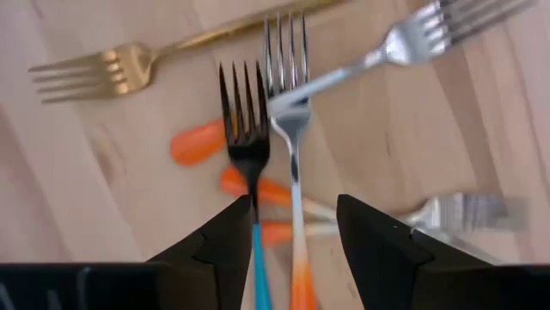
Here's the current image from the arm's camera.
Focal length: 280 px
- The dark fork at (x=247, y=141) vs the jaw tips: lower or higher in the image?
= higher
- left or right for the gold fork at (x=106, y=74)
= left
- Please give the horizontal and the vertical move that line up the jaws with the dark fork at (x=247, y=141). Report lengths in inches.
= 1.0 left, then 0.2 up
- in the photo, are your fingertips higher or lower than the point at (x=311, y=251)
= higher
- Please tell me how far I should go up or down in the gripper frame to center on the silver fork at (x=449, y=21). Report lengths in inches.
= 2.9 up
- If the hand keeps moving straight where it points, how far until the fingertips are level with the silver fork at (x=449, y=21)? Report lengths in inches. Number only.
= 3.2
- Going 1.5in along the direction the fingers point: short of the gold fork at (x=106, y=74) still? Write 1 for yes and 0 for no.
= 1
